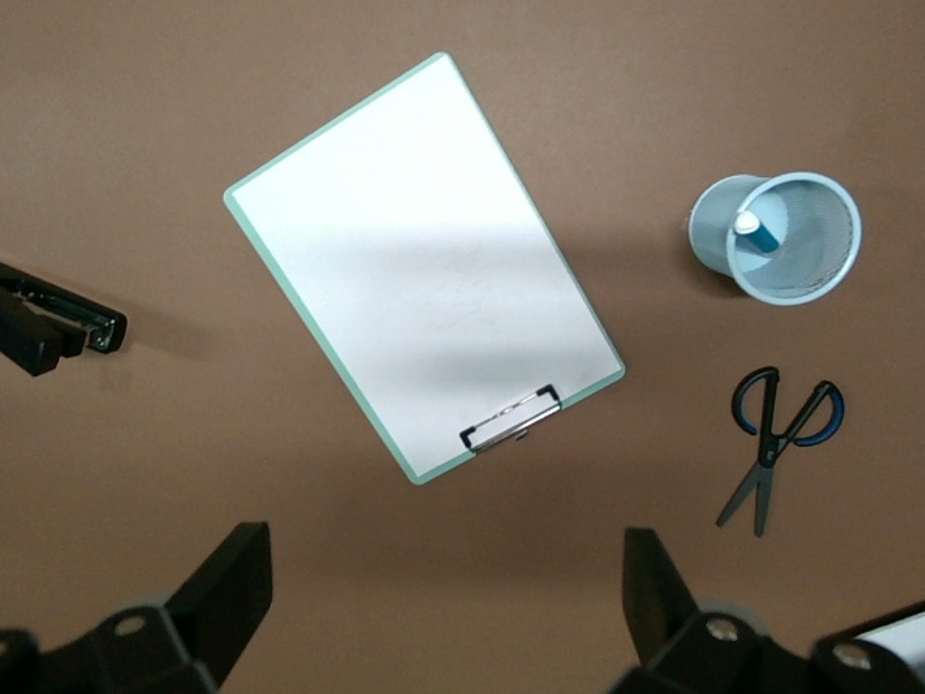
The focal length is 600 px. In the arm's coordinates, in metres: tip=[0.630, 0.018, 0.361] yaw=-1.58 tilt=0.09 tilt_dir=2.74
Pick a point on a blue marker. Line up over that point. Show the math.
Blue marker: at (748, 226)
Spot straight below the gripper: (489, 308)
Error right in the image: about 0.170 m
Error up in the image: about 0.073 m
Image right, in the arm's axes = (cos(yaw), sin(yaw)) = (cos(-1.58), sin(-1.58)) = (-0.009, -1.000)
Image up, in the arm's axes = (-sin(yaw), cos(yaw)) = (1.000, -0.009)
Move = error right * image right + error up * image up = 0.170 * (-0.009, -1.000) + 0.073 * (1.000, -0.009) = (0.071, -0.171) m
New position = tip + move = (0.630, 0.018) + (0.071, -0.171) = (0.701, -0.153) m
Distance to move = sqrt(0.071^2 + (-0.171)^2) = 0.185 m
Lined up to begin with (within 0.02 m)? 0.185 >= 0.02, so no
